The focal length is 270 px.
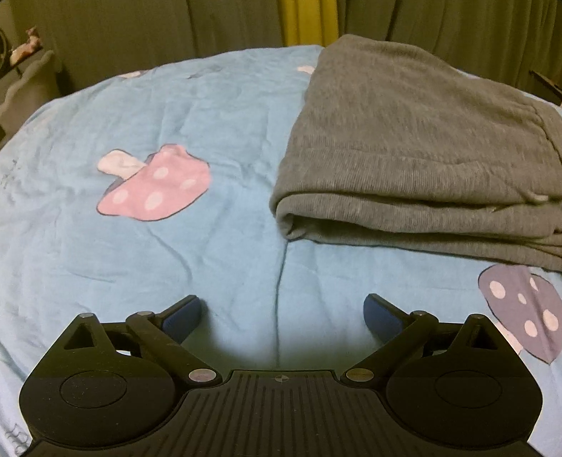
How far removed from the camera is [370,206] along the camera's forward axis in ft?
0.504

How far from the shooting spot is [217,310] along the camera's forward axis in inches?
6.04

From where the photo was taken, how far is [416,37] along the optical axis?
0.799m

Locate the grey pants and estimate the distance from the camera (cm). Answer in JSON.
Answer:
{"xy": [405, 147], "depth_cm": 16.8}

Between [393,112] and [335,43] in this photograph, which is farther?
[335,43]

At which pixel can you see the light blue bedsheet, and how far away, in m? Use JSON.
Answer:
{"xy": [173, 247], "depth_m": 0.181}

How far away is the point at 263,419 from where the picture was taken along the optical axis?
0.151ft

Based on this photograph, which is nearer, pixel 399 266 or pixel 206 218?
pixel 399 266

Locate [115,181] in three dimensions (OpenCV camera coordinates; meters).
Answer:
(-0.161, -0.046, 0.221)

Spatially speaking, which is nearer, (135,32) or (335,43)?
(335,43)

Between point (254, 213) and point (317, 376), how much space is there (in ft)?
0.490

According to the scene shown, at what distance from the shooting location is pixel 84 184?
22.2 centimetres

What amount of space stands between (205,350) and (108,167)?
0.725ft

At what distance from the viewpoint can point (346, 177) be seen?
156mm

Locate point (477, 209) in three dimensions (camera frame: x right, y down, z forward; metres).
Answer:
(0.132, -0.014, 0.143)

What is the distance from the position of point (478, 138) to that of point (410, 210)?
0.124 m

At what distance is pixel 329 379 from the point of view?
59 millimetres

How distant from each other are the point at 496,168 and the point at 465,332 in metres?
0.139

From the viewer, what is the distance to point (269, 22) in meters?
0.827
